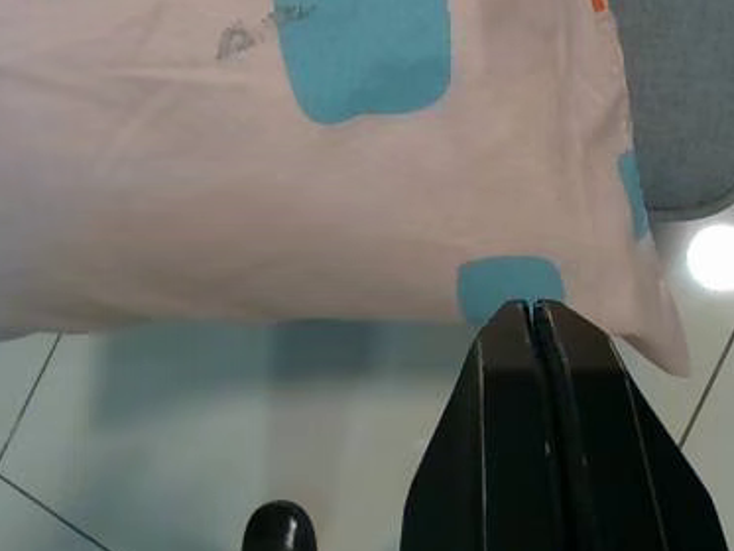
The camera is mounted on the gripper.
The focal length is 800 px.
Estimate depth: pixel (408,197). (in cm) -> 21.3 centimeters
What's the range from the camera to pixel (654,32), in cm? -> 28.7 centimeters
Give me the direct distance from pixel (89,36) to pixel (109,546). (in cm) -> 72.3 centimeters
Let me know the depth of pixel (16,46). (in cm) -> 21.4 centimeters
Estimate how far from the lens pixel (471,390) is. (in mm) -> 88 millimeters
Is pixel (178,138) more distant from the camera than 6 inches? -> Yes
